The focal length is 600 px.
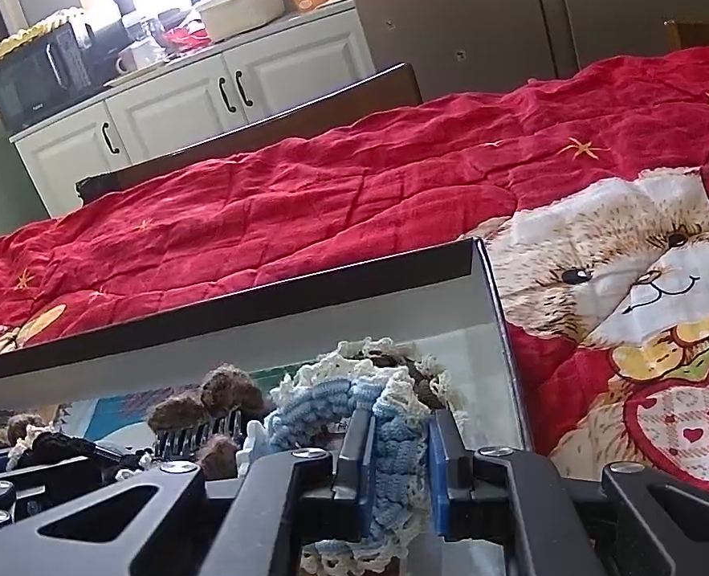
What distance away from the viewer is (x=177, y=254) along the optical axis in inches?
16.29

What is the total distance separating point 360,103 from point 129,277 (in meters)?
0.342

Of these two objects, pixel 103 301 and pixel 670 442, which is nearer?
pixel 670 442

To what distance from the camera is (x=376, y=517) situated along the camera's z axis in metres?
0.133

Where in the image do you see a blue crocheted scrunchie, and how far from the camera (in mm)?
[328, 414], 154 mm

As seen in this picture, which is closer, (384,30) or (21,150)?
(384,30)

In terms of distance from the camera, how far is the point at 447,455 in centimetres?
10.2

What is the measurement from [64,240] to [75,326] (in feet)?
0.677

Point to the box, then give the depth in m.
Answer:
(247, 329), 0.255 m

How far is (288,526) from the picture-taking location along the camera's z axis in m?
0.073

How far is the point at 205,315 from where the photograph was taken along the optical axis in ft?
0.848

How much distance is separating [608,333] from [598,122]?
0.708 ft

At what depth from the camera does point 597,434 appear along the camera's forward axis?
0.579 ft

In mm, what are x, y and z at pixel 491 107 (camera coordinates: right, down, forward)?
(107, -144, 451)

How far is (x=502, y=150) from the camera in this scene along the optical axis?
38.6 centimetres

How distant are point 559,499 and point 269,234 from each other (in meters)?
0.326

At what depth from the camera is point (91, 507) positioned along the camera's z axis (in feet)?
0.245

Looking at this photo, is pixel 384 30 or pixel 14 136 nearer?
pixel 384 30

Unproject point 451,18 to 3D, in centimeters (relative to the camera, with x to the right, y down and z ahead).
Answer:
(20.1, -58.0, 118.7)
